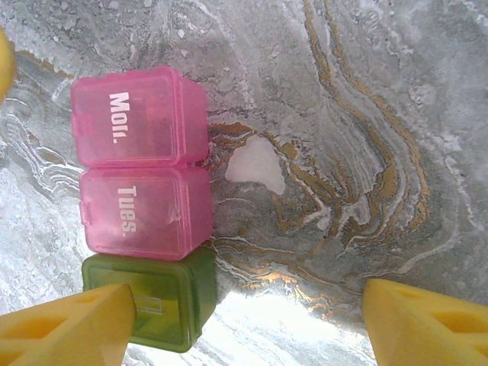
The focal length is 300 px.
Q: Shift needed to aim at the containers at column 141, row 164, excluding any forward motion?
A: left 3.2 cm, up 3.9 cm
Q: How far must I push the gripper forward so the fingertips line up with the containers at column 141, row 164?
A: about 1.5 cm
